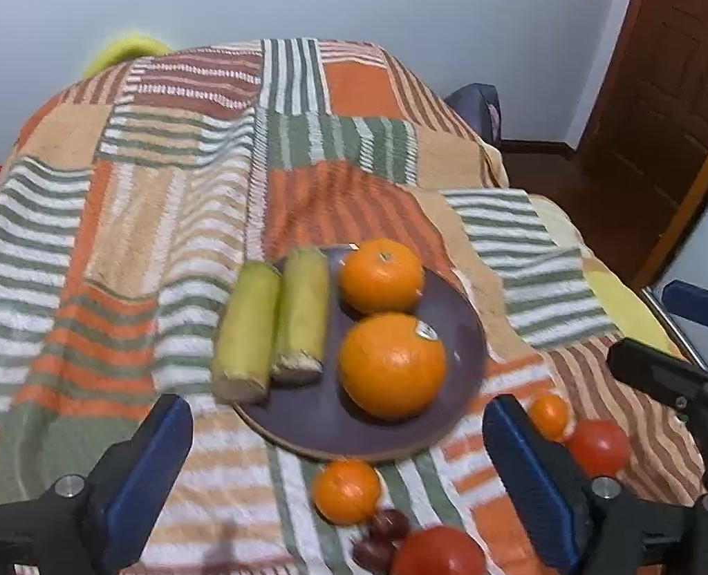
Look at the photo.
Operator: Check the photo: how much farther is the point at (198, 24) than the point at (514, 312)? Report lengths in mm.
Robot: 698 mm
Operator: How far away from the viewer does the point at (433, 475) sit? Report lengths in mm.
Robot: 245 mm
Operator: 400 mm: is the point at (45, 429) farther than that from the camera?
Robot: No
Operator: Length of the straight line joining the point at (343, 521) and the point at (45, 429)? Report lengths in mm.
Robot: 192 mm
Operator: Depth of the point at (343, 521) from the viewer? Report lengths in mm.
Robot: 202 mm
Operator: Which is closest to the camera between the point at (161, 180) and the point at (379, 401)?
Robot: The point at (379, 401)
